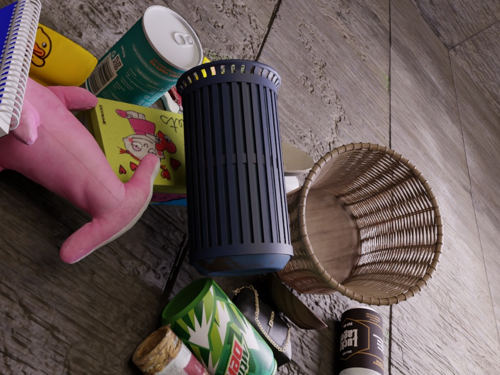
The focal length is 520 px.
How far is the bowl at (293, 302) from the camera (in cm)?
79.7
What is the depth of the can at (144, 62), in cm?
73.5
